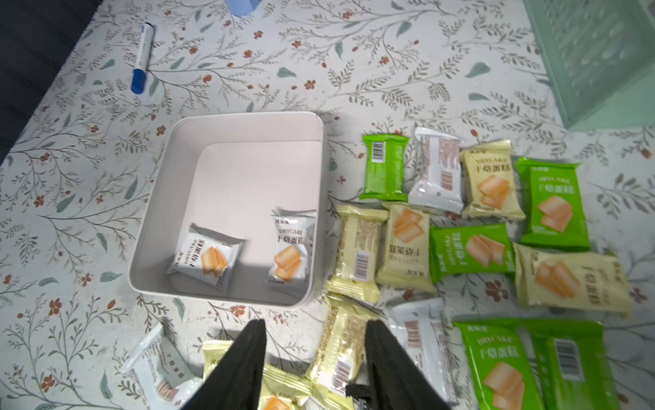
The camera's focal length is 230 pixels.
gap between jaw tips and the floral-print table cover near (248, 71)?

38.0 cm

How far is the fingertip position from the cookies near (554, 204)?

26.9 cm

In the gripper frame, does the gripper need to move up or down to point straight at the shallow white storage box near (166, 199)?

down

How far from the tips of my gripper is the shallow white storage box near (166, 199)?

25.3 cm

